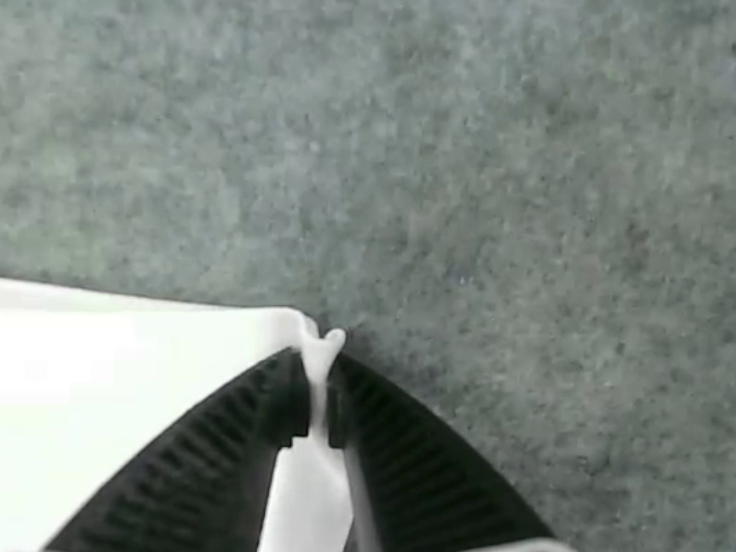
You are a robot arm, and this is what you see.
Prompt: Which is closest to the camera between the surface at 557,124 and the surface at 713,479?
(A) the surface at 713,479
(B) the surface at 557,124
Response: B

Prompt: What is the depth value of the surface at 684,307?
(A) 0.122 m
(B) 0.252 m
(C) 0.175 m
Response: A

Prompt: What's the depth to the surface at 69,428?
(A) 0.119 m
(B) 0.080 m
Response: A

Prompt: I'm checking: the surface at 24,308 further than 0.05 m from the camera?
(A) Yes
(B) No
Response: A

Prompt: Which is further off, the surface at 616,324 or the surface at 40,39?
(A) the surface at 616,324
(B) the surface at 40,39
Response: A

